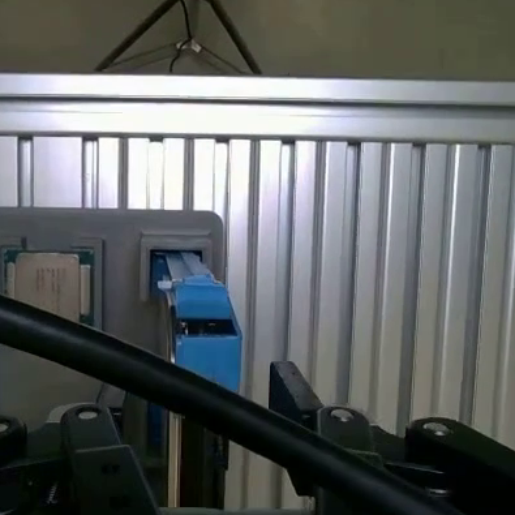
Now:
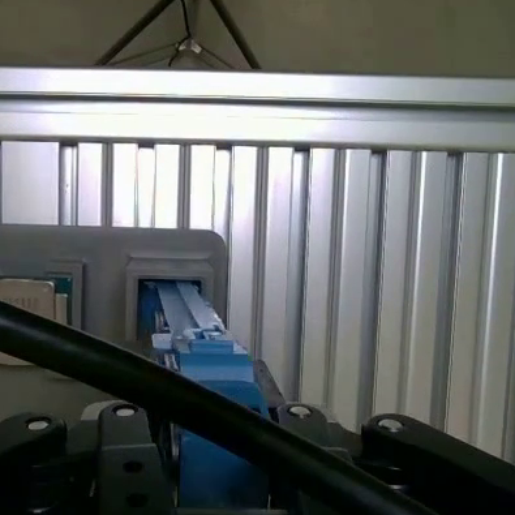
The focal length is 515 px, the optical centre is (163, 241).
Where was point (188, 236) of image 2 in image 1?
[192, 216]
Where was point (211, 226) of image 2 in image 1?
[212, 207]
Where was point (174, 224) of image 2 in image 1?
[180, 206]
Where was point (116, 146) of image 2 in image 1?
[131, 140]
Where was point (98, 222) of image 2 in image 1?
[115, 204]
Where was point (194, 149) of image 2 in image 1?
[197, 142]
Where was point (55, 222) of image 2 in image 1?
[79, 205]
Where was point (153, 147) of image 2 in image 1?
[162, 141]
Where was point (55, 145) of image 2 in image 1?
[78, 139]
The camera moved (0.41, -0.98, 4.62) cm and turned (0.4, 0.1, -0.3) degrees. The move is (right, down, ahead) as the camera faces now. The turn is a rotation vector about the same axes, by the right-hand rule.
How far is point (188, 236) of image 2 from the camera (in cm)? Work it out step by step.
Same point in image 1: (192, 216)
Lens distortion: small
Corrected for the turn = (192, 216) rotated by (-0.4, -0.1, 0.3) degrees = (191, 220)
Shift in y = 220 - 236 = -16 px
Pixels from centre = 220 - 241 = -21 px
Depth = (focal length * move down - pixels from centre * move ahead) / shift = (515 * (-0.98) - (-21) * 4.62) / (-16) = (-504.7 - (-97.02)) / (-16) = -407.68 / (-16) = 25.5 cm
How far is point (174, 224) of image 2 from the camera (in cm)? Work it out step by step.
Same point in image 1: (180, 206)
Lens distortion: small
Corrected for the turn = (180, 206) rotated by (-0.4, -0.1, 0.3) degrees = (179, 210)
Shift in y = 210 - 224 = -14 px
Pixels from centre = 210 - 241 = -31 px
Depth = (focal length * move down - pixels from centre * move ahead) / shift = (515 * (-0.98) - (-31) * 4.62) / (-14) = (-504.7 - (-143.22)) / (-14) = -361.48 / (-14) = 25.8 cm
